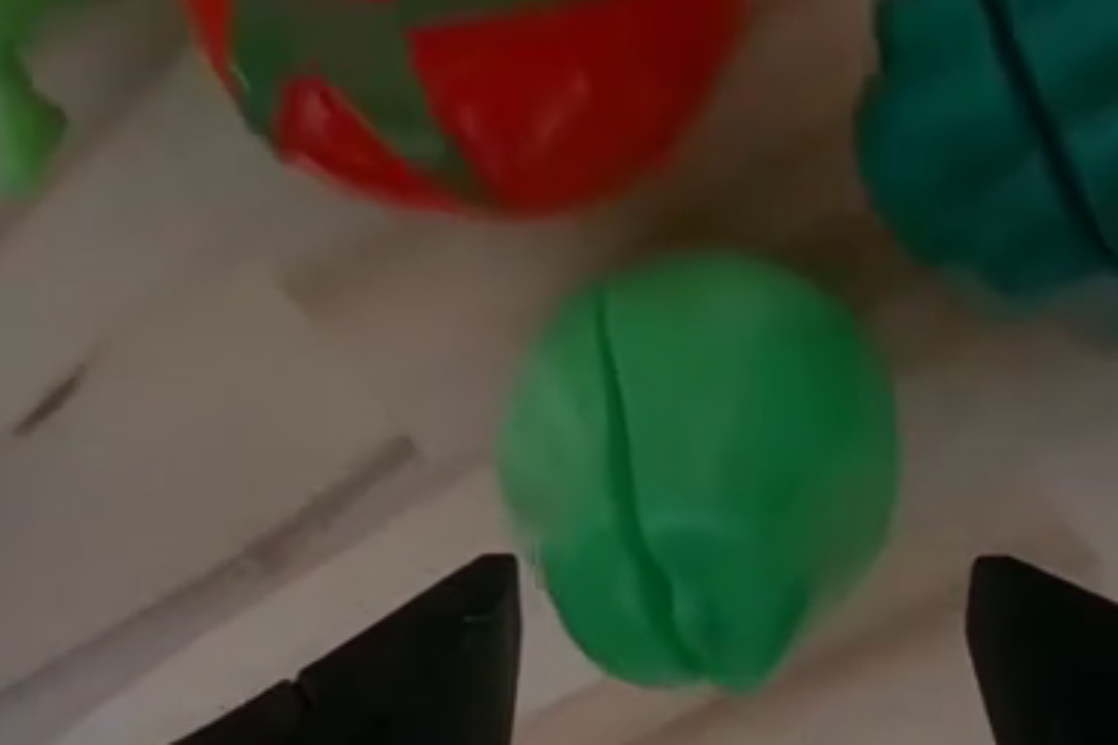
**Question:** In the camera's frame, what displacement brings the red tomato located at (x=566, y=85) to where the light green toy fruit located at (x=698, y=435) is? Give left/right, up/down and forward/back.
**Answer:** 0.012 metres right, then 0.030 metres down, then 0.015 metres forward

**Question:** Does the light green toy fruit located at (x=698, y=435) have a width below 0.02 metres? True or false?
**Answer:** false

